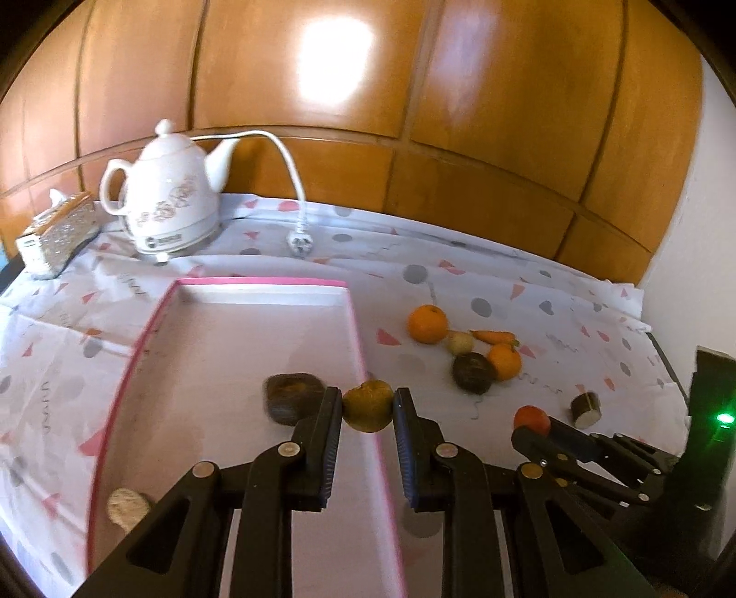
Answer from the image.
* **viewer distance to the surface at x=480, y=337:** 30.5 cm
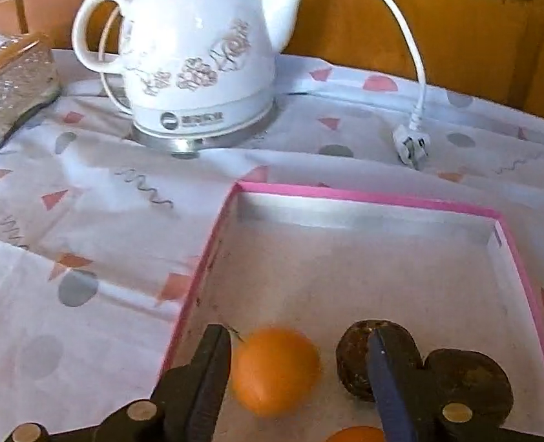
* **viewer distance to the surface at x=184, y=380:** 8.7 cm
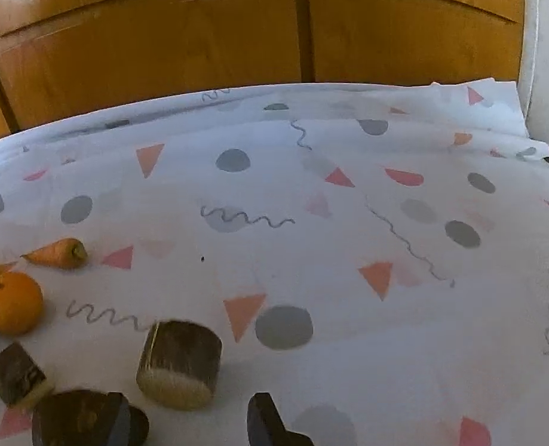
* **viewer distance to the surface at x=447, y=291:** 20.9 cm
